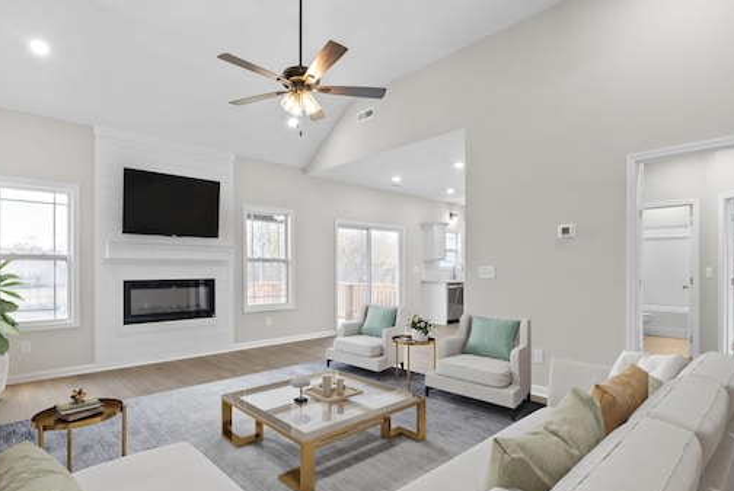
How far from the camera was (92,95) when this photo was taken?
4.59 meters

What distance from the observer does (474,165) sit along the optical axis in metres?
4.65

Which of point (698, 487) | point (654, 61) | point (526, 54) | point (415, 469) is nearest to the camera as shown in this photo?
point (698, 487)

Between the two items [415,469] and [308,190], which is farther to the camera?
[308,190]

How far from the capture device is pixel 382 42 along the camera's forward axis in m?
4.71

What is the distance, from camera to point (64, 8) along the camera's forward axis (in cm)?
376

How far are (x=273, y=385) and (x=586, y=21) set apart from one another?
418 cm

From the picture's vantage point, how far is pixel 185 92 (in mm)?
4991

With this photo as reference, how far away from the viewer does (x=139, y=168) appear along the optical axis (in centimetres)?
523

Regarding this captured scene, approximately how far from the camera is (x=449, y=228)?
959 cm

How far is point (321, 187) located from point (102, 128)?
3.26 m

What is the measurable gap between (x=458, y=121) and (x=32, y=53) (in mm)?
4363

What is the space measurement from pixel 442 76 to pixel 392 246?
4029mm

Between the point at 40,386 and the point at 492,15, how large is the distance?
5.98m

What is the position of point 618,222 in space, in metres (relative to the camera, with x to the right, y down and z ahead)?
(2.16, -0.19, 3.64)

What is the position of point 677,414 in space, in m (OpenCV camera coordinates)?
(0.97, 0.53, 1.29)

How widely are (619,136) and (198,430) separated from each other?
424cm

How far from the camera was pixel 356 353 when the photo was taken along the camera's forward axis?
15.2 feet

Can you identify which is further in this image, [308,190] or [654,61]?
[308,190]

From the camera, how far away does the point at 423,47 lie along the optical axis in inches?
189

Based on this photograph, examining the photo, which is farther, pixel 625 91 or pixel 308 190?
pixel 308 190

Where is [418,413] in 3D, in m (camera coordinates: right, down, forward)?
(0.37, 1.21, 2.94)

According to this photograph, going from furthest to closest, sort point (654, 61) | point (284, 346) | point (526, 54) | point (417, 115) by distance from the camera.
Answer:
point (284, 346) > point (417, 115) > point (526, 54) > point (654, 61)
